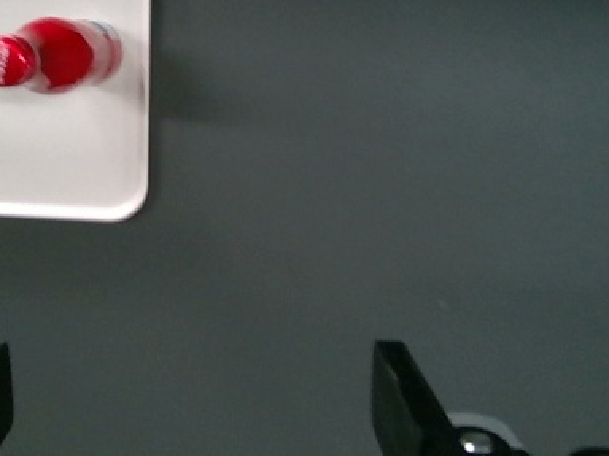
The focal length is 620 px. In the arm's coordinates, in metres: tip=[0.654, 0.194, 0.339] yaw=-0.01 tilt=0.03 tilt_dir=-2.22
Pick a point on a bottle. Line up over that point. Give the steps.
Bottle: pixel (54, 54)
Spot straight below the gripper: (220, 144)
Gap right in the image ≈ -0.090 m
Gap up in the image ≈ 0.074 m
Image right, in the arm's axes = (cos(yaw), sin(yaw)) = (cos(-0.01), sin(-0.01)) = (1.000, -0.010)
Image up, in the arm's axes = (-sin(yaw), cos(yaw)) = (0.010, 1.000)
Move = gap right × image right + gap up × image up = -0.090 × (1.000, -0.010) + 0.074 × (0.010, 1.000) = (-0.089, 0.075) m
Goal = tip + move = (0.654, 0.194) + (-0.089, 0.075) = (0.565, 0.269) m
Distance to move = √((-0.089)² + 0.075²) = 0.116 m
Lined up already (within 0.02 m)? 0.116 ≥ 0.02, so no
